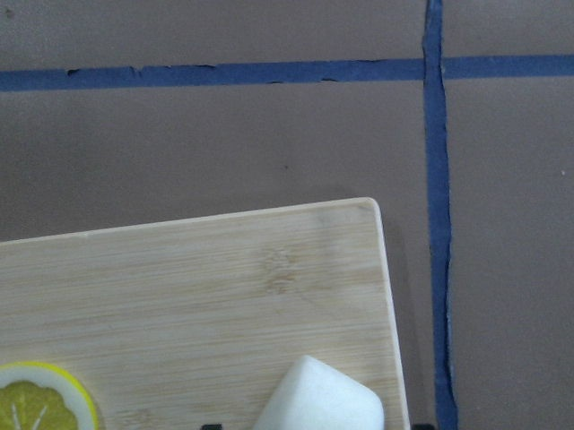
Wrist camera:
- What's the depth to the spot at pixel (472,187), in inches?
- approximately 7.2 inches
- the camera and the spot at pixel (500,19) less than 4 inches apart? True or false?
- false
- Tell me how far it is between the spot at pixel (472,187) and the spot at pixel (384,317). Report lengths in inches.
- approximately 2.7 inches
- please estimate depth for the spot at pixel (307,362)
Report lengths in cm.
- approximately 14.5 centimetres
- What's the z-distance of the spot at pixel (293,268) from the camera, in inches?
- approximately 6.5 inches
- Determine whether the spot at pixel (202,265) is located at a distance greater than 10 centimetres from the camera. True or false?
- true
